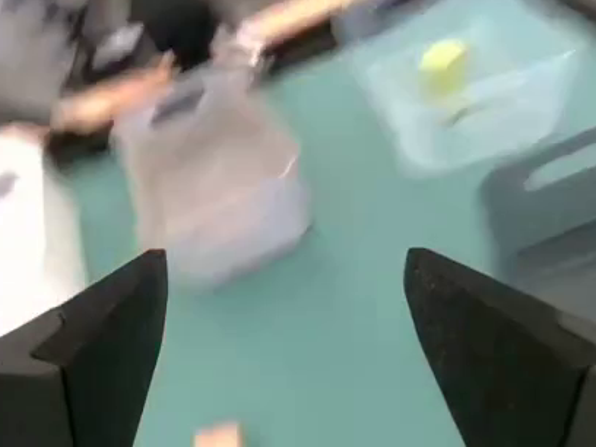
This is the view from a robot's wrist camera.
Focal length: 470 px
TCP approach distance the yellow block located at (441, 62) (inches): 11.5
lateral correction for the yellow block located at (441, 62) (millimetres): right by 151
